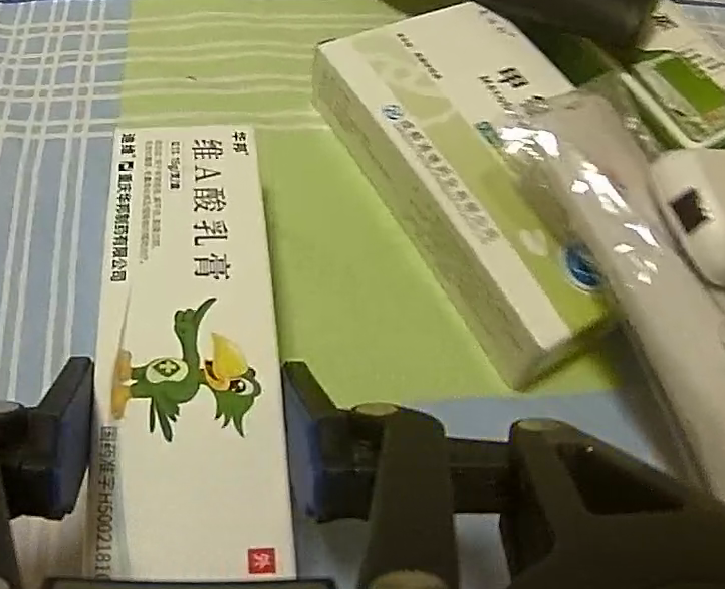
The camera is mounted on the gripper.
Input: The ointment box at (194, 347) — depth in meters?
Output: 0.147 m
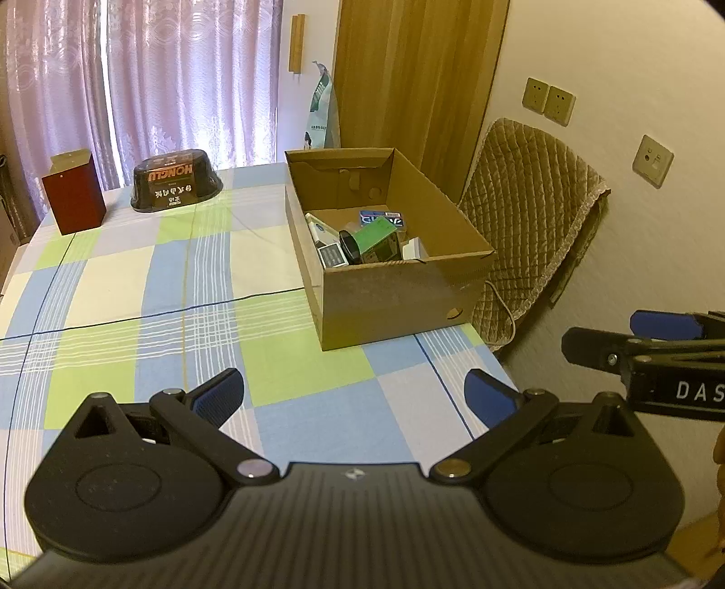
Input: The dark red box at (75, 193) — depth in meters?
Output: 0.475 m
